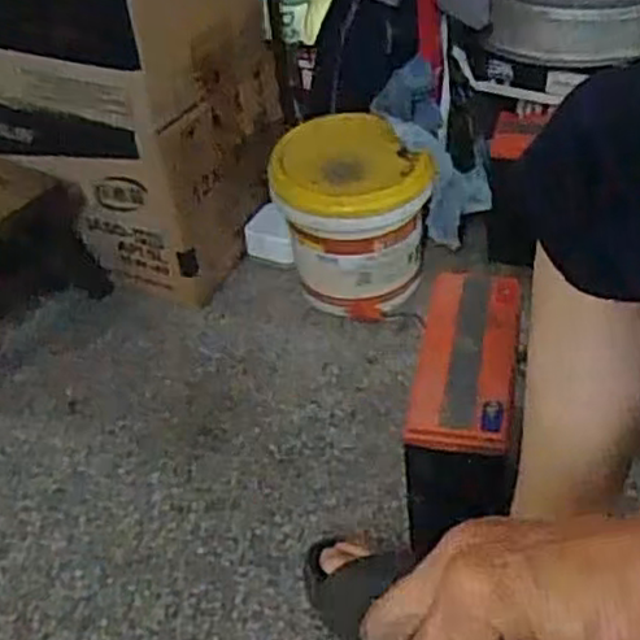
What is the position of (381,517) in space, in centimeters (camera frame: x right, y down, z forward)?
(5.6, 17.4, 78.5)

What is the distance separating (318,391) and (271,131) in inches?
14.35

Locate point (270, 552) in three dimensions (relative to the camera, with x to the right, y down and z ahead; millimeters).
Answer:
(-41, 198, 770)

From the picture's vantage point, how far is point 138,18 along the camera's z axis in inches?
31.44

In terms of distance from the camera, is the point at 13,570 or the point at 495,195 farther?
the point at 495,195

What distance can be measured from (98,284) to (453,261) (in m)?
0.416

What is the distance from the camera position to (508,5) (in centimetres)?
87.1

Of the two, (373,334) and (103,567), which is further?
(373,334)

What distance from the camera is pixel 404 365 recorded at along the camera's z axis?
0.928m

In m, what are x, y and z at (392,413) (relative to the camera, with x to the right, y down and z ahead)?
(0.075, 0.093, 0.881)

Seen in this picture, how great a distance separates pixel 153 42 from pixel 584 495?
569mm

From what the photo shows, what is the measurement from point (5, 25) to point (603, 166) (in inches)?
26.25

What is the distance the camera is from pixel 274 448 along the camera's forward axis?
2.809 feet

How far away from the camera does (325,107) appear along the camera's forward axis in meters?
1.080

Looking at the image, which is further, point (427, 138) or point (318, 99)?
point (318, 99)

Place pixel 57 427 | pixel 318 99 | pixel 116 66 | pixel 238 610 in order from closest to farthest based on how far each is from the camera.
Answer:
pixel 238 610
pixel 116 66
pixel 57 427
pixel 318 99

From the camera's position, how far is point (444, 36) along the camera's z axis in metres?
0.913

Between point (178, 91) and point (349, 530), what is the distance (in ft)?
1.519

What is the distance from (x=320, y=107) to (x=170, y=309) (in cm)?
32.1

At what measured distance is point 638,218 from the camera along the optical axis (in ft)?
3.231

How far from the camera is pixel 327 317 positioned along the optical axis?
979mm

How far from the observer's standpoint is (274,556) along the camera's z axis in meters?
0.767

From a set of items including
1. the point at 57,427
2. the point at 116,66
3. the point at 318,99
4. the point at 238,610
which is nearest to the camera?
the point at 238,610
